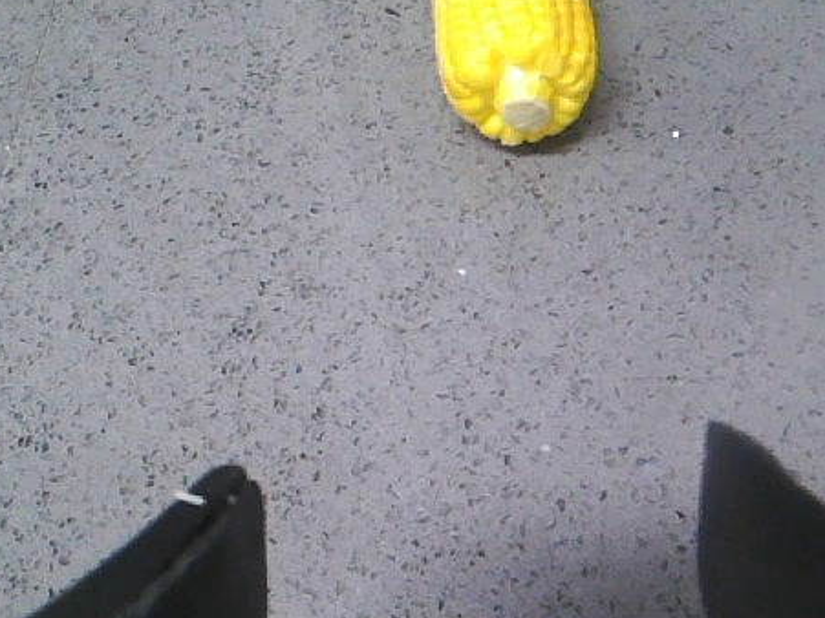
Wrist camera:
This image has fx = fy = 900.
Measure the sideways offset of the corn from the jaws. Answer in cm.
0.9 centimeters to the right

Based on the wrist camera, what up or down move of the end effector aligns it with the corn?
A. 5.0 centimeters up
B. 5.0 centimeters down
A

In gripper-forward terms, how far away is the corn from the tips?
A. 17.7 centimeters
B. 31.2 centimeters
A

